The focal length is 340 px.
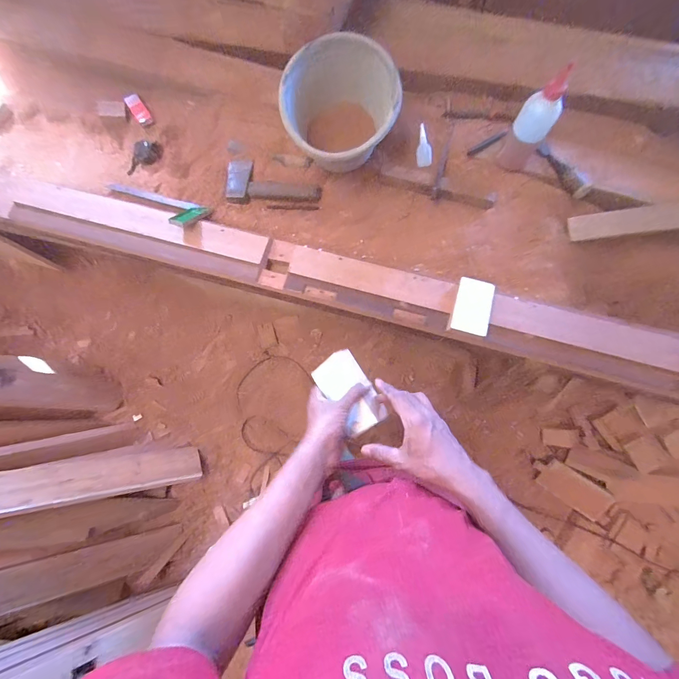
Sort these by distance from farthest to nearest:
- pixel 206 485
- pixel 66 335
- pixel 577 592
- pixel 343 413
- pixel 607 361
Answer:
pixel 66 335 > pixel 206 485 > pixel 607 361 > pixel 343 413 > pixel 577 592

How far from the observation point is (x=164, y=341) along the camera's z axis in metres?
1.620

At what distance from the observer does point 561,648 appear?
19.2cm

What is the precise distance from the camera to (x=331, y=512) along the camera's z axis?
0.398 m

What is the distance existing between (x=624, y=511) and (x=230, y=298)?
1.925 m

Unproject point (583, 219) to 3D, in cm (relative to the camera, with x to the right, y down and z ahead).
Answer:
(56.7, -27.8, 78.6)

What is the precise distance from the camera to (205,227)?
0.847 meters

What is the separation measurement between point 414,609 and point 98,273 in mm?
1925

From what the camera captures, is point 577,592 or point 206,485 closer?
point 577,592

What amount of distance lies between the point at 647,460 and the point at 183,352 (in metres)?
2.011

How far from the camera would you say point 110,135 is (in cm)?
103.6

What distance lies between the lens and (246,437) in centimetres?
147.6

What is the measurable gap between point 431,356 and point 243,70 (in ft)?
3.882

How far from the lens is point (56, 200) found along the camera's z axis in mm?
893

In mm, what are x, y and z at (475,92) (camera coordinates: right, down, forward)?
(360, -654, 898)

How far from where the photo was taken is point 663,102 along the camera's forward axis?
2.679ft

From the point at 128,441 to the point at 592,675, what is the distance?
1732 mm

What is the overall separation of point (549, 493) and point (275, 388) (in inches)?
48.21

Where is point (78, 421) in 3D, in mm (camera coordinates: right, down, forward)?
(-1107, 346, 1436)

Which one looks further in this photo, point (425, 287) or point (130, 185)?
point (130, 185)

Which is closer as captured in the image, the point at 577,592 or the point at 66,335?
the point at 577,592

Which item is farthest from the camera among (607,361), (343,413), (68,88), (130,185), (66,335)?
(66,335)

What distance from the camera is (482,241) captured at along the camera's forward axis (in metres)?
0.821
